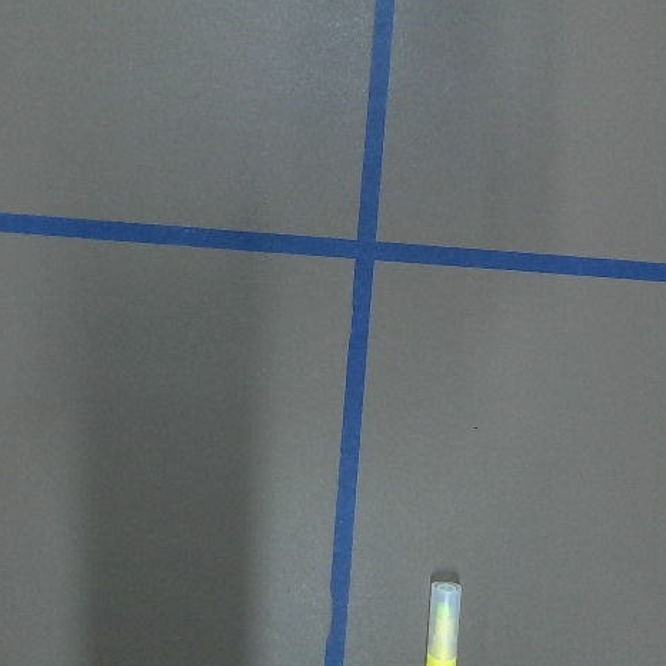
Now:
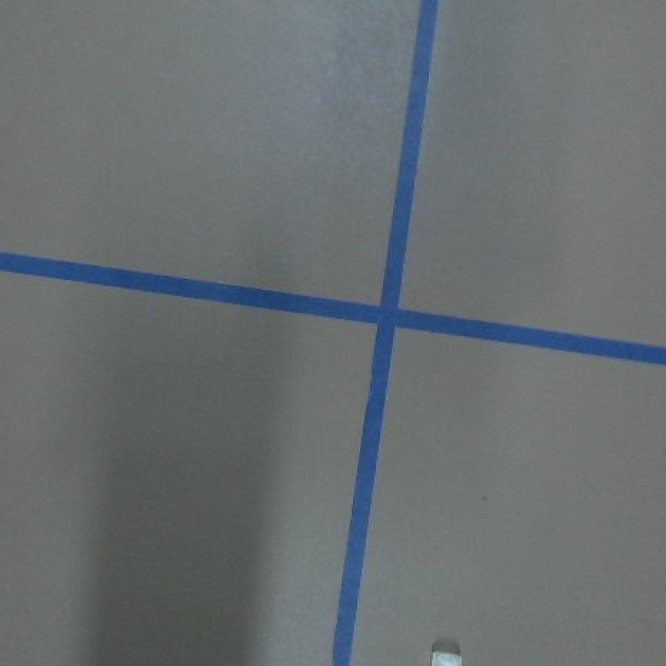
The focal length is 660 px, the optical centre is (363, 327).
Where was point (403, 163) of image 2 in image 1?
[372, 87]
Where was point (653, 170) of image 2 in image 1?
[637, 78]
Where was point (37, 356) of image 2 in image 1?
[10, 313]
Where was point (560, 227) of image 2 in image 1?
[541, 145]
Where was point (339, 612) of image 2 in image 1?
[335, 550]
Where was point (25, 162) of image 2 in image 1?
out of view
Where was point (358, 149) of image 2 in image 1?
[323, 75]
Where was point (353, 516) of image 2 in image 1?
[343, 455]
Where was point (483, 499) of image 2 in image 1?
[474, 430]
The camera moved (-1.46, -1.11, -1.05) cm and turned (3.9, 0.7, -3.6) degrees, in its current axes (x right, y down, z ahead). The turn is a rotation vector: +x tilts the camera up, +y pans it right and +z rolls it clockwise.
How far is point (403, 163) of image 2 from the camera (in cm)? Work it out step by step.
Match in image 1: (372, 87)
Lens distortion: small
With the camera's turn undone = (372, 87) rotated by (-3.9, -0.7, 3.6) degrees = (377, 137)
Parallax in x = 377 − 403 = -26 px
Pixels from centre = 377 − 363 = 14 px
Depth = (focal length × move right − pixels from centre × move ahead) ÷ parallax = (660 × (-1.46) − 14 × (-1.05)) ÷ (-26) = (-963.6 − (-14.7)) ÷ (-26) = -948.9 ÷ (-26) = 36.5 cm
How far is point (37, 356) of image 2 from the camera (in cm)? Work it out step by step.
Match in image 1: (10, 313)
Lens distortion: small
With the camera's turn undone = (10, 313) rotated by (-3.9, -0.7, 3.6) degrees = (0, 335)
Parallax in x = 0 − 37 = -37 px
Pixels from centre = 0 − 363 = -363 px
Depth = (focal length × move right − pixels from centre × move ahead) ÷ parallax = (660 × (-1.46) − (-363) × (-1.05)) ÷ (-37) = (-963.6 − 381.15) ÷ (-37) = -1344.75 ÷ (-37) = 36.3 cm
